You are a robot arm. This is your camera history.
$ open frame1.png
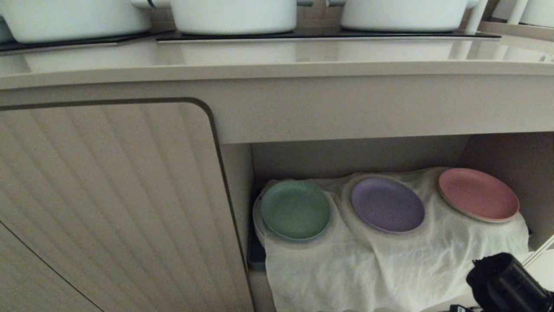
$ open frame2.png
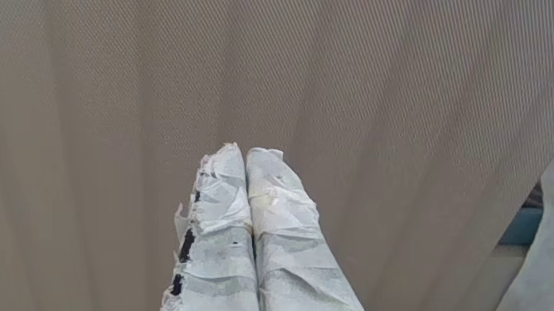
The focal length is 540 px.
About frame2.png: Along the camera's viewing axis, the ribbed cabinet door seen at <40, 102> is 11.4 in out.
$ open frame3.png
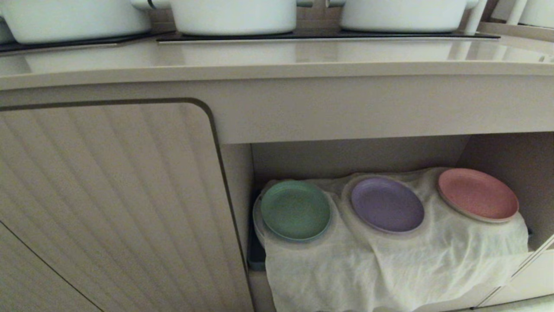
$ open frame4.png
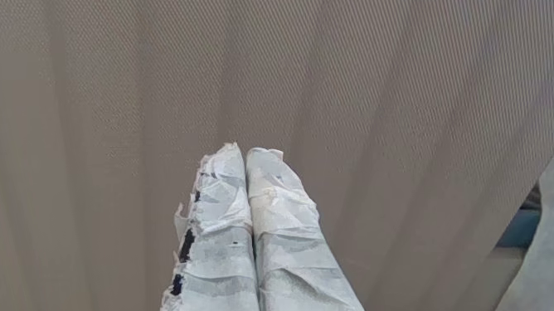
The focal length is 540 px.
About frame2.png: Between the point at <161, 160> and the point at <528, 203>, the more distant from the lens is the point at <528, 203>.
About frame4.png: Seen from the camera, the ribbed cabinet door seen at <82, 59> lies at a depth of 10.9 in.
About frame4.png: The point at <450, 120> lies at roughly 13.5 in from the camera.
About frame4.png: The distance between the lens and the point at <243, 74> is 11.8 in.
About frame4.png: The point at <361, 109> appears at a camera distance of 12.9 in.
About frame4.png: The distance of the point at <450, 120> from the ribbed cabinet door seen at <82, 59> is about 8.6 in.
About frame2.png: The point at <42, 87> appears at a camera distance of 11.2 in.
